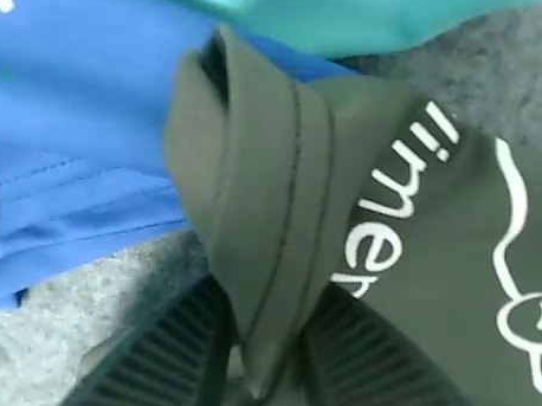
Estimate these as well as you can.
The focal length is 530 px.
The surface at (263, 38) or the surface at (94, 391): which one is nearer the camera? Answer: The surface at (94, 391), it seems.
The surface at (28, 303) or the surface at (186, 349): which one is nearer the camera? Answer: The surface at (186, 349), it seems.
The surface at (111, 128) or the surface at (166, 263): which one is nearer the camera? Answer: The surface at (111, 128), it seems.
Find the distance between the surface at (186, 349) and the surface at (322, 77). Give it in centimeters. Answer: Close to 7.0 centimetres.
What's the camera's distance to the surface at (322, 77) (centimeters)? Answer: The surface at (322, 77) sits about 12.9 centimetres away.
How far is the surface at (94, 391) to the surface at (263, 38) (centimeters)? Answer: That's roughly 8.3 centimetres.
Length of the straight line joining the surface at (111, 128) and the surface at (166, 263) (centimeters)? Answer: My estimate is 6.3 centimetres.
